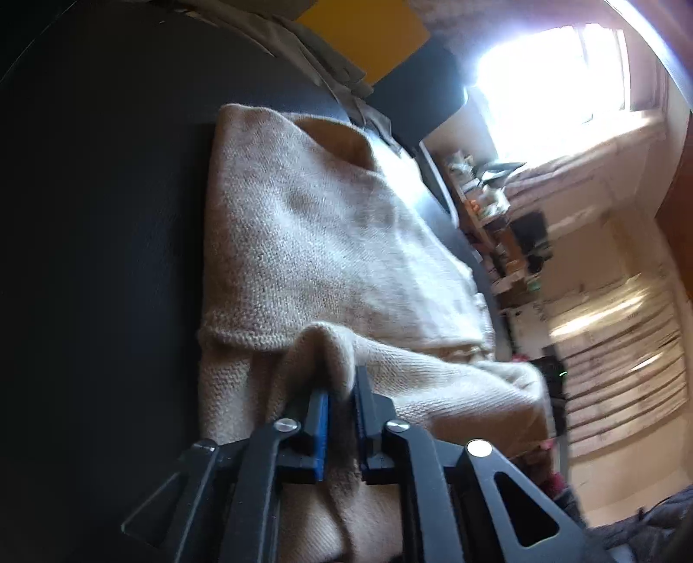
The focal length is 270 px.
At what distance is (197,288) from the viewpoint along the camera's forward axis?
0.360 feet

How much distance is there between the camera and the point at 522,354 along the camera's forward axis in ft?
7.844

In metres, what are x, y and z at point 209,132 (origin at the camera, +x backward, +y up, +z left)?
(-0.141, 0.115, 0.091)

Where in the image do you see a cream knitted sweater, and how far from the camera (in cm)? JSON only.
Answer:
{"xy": [312, 242], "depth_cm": 15.2}

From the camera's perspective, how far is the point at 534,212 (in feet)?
6.366

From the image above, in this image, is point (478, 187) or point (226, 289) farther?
point (478, 187)

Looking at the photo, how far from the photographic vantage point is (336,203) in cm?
18.6

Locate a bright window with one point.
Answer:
(550, 78)

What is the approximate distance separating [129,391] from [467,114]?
169.3 centimetres

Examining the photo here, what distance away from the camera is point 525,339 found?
242.9cm

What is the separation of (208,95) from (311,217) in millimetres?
144

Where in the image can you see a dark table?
(95, 259)

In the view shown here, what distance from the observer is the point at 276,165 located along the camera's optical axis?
0.152 meters

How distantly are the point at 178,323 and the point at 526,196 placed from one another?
2107 mm

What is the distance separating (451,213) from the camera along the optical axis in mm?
900

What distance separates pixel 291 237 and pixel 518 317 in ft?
10.392

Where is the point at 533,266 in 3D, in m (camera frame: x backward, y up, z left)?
(-2.236, 0.336, -1.998)

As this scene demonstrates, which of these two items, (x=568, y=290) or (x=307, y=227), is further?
(x=568, y=290)

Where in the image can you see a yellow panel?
(372, 34)

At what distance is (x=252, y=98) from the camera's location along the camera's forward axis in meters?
0.190

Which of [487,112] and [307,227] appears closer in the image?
[307,227]
